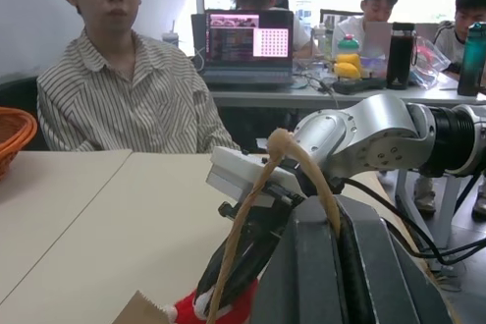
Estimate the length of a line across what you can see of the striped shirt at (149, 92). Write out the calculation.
True span ~ 41.2 cm
Endpoints: (38, 90), (209, 94)
Span in pixels = sqrt((209 - 38)**2 + (94 - 90)**2) = 171 px
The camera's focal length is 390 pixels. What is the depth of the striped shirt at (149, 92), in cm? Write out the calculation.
Distance from the camera = focal length * true span / span in pixels = 390 * 41.2 / 171 = 94.0 cm
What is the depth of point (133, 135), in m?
0.951
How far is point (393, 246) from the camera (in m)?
0.072
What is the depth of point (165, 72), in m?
1.005
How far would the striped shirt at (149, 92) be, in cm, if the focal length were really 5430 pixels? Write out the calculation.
Distance from the camera = focal length * true span / span in pixels = 5430 * 41.2 / 171 = 1308.3 cm
